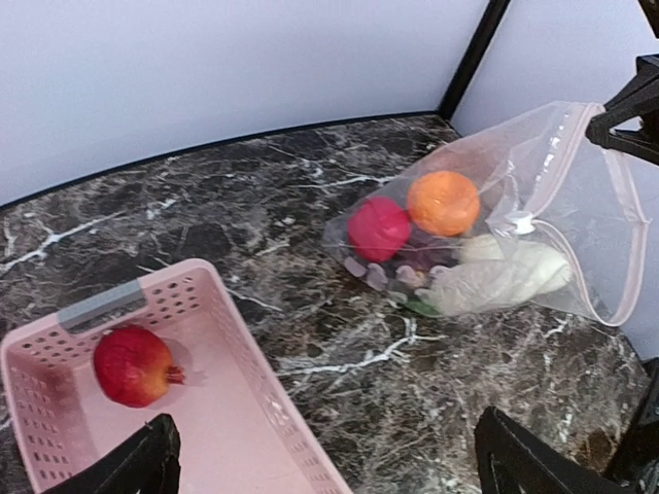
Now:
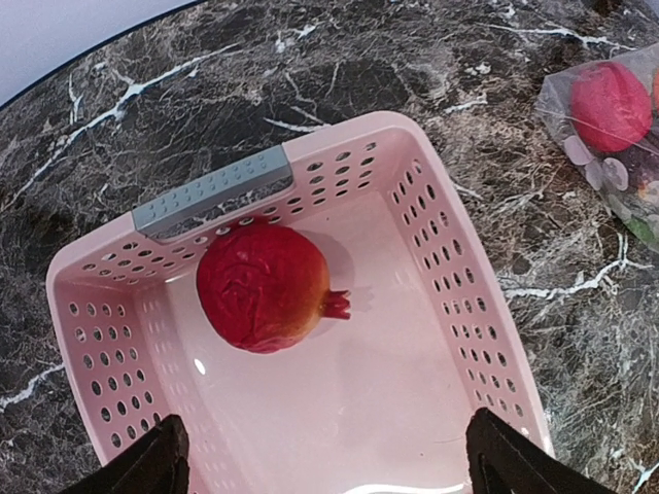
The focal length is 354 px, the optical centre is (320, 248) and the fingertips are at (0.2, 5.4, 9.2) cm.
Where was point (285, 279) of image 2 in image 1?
[141, 354]
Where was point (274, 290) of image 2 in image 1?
[134, 360]
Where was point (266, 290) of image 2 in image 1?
[130, 360]
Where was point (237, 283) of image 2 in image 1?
[114, 357]
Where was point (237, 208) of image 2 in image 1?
[116, 317]
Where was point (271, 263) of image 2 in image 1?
[133, 346]
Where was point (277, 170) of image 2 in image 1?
[135, 293]
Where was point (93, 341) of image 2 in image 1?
[27, 395]
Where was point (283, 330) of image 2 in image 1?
[141, 385]
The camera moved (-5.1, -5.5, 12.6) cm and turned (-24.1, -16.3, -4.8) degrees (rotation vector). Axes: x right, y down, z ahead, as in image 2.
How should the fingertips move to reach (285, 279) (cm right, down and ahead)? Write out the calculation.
In image 1: (141, 354)
Lens distortion: too large to triangulate
Depth by eye ~ 16.6 cm
Right of the camera = (x - centre x) * depth / focal length = (285 - 320) * 16.6 / 354 = -1.6 cm
Down from the camera = (y - centre y) * depth / focal length = (279 - 248) * 16.6 / 354 = 1.5 cm
Offset = (right, down, depth) - fingertips = (-1.6, 1.5, 16.6) - (0.2, 5.4, 9.2) = (-1.8, -3.9, 7.4) cm
Would closing now pinch that exact spot? no
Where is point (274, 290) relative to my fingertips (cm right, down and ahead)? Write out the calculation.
In image 1: (134, 360)
Lens distortion: too large to triangulate
Depth by eye ~ 16.4 cm
Right of the camera = (x - centre x) * depth / focal length = (274 - 320) * 16.4 / 354 = -2.1 cm
Down from the camera = (y - centre y) * depth / focal length = (290 - 248) * 16.4 / 354 = 1.9 cm
Offset = (right, down, depth) - fingertips = (-2.1, 1.9, 16.4) - (0.2, 5.4, 9.2) = (-2.3, -3.5, 7.2) cm
Would closing now pinch that exact spot? no
